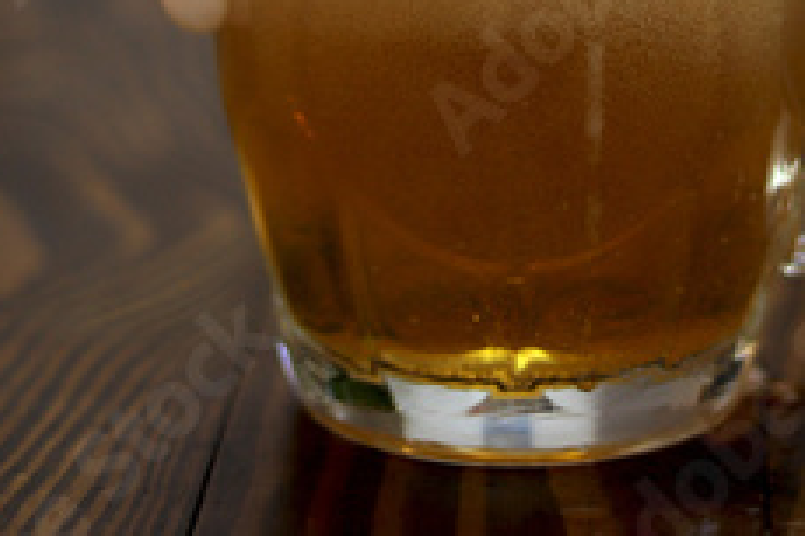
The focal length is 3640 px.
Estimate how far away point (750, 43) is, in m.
0.503
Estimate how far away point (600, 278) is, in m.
0.499
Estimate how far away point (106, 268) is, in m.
0.578
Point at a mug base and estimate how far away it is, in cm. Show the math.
Position in the image: (519, 411)
Opposite edges: (302, 404), (733, 408)
Size in the image = √((733 − 302)² + (408 − 404)²) = 431 px
Real size ≈ 6.0 cm
Depth = focal length × real size ÷ size in the image = 3640 × 6.0 ÷ 431 = 50.7 cm
